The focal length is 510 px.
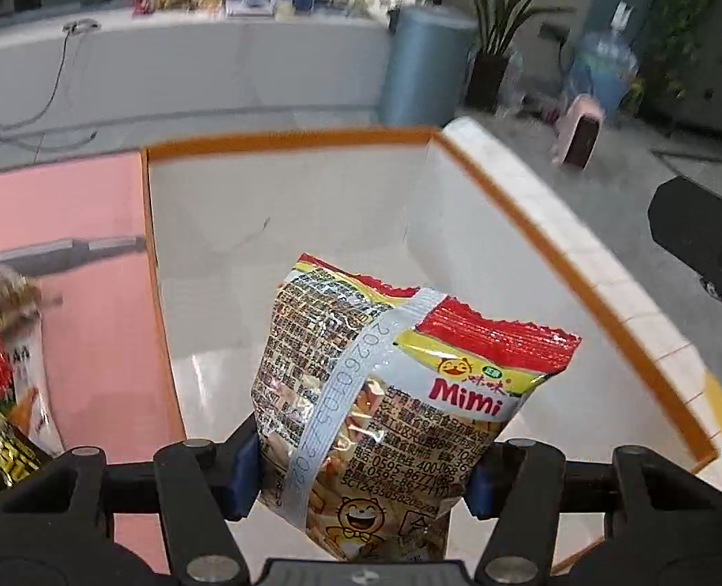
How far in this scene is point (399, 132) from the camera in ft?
1.12

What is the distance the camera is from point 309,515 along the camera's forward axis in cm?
11.2

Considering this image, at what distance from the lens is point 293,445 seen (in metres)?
0.11

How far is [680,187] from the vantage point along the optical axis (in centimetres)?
10.4

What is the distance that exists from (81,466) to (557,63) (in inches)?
93.81

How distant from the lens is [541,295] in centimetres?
28.3

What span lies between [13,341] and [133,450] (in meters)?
0.12

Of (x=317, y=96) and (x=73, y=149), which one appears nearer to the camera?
(x=73, y=149)

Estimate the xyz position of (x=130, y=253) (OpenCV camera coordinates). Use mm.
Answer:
(-176, -31, 362)

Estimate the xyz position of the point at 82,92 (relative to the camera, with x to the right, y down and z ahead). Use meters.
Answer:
(-0.784, -0.570, 1.202)

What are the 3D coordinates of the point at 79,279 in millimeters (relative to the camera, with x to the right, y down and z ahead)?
(-207, -11, 335)

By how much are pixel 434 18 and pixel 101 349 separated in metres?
1.30

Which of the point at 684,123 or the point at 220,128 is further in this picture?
the point at 684,123

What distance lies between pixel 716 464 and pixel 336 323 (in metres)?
0.35

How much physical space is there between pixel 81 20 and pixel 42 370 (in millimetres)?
1401

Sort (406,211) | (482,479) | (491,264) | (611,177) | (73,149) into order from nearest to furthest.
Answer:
(482,479)
(491,264)
(406,211)
(73,149)
(611,177)

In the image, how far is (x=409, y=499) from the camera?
0.344ft

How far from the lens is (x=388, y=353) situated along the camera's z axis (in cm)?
10.3

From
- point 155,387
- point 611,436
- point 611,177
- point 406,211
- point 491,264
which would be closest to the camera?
point 611,436

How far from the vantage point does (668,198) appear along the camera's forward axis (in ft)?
0.36

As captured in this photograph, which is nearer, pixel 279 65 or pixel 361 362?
pixel 361 362

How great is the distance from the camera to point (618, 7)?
1715 millimetres

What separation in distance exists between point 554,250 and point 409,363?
19.7 cm
